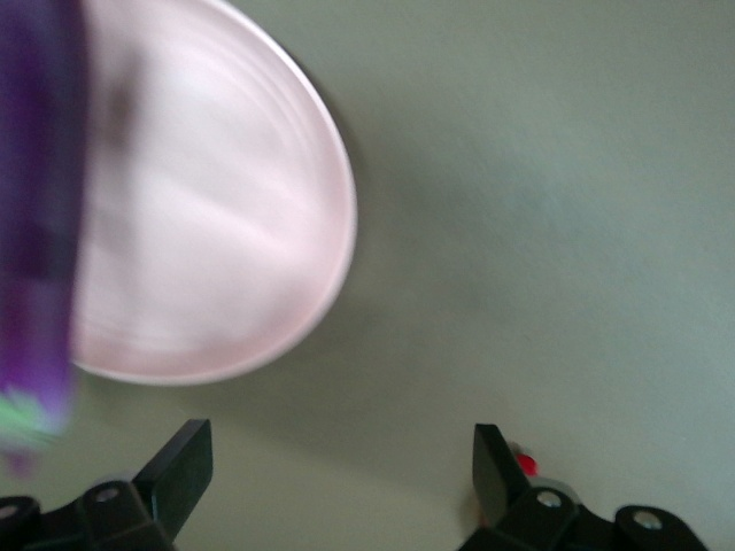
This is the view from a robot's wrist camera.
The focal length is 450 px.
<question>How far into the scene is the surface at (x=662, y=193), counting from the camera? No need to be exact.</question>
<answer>26cm</answer>
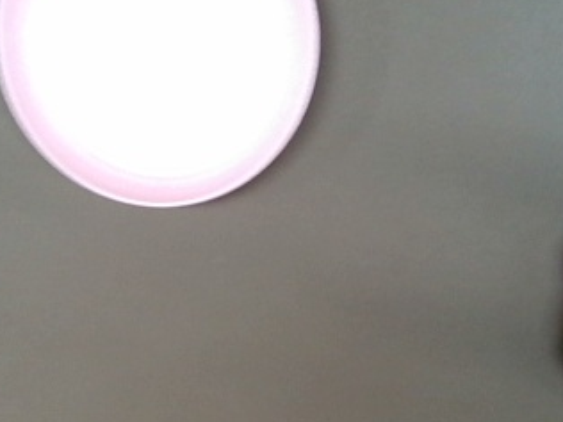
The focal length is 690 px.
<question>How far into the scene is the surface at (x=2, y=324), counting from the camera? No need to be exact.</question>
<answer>50cm</answer>
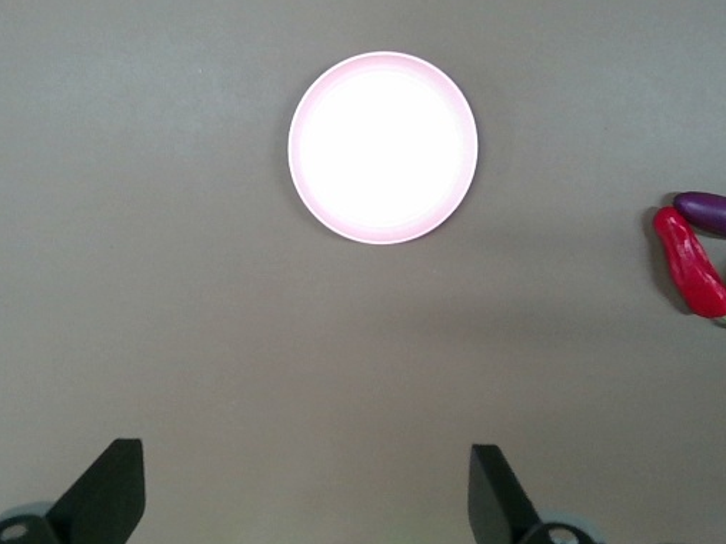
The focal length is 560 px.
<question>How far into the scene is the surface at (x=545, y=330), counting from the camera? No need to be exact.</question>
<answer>65cm</answer>
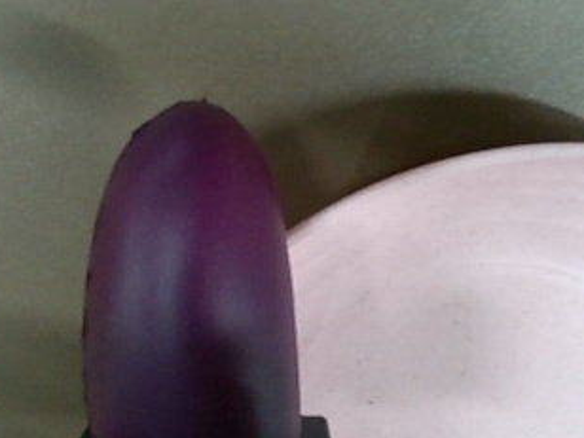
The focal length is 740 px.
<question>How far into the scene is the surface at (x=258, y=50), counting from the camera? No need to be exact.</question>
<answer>17cm</answer>
